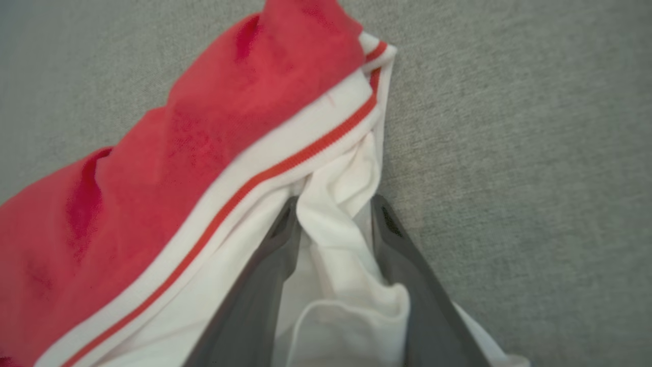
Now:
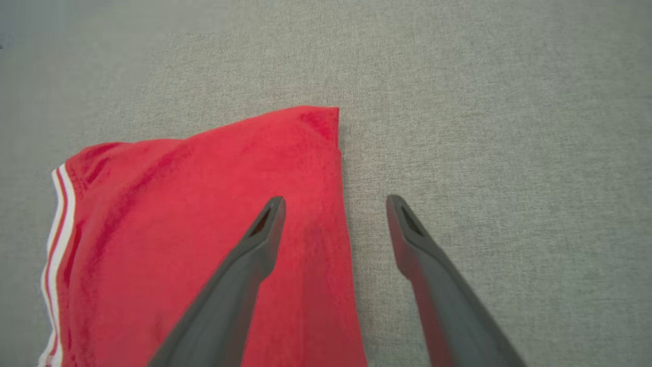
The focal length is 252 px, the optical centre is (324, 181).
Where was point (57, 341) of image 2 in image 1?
out of view
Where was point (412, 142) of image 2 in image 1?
[413, 102]
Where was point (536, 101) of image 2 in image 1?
out of view
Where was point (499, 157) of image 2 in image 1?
[579, 99]
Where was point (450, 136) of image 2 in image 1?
[479, 77]
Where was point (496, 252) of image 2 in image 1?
[595, 279]
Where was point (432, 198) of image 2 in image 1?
[465, 198]
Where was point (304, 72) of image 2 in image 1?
[219, 22]
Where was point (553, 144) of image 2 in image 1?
out of view
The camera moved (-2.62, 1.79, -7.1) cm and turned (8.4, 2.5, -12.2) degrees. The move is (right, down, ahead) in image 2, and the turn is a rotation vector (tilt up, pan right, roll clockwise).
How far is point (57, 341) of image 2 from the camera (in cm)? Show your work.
Same point in image 1: out of view, so can't triangulate
Estimated depth ≈ 16.2 cm
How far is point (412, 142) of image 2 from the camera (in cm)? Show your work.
Same point in image 1: (413, 102)
Lens distortion: small
With the camera's turn undone = (413, 102) rotated by (-8.4, -2.5, 12.2) degrees = (409, 160)
Parallax in y = 160 - 142 = 18 px
Pixels from centre = 160 - 181 = -21 px
Depth = (focal length * move down - pixels from centre * move ahead) / parallax = (252 * 1.79 - (-21) * (-7.1)) / 18 = (451.08 - 149.1) / 18 = 301.98 / 18 = 16.8 cm
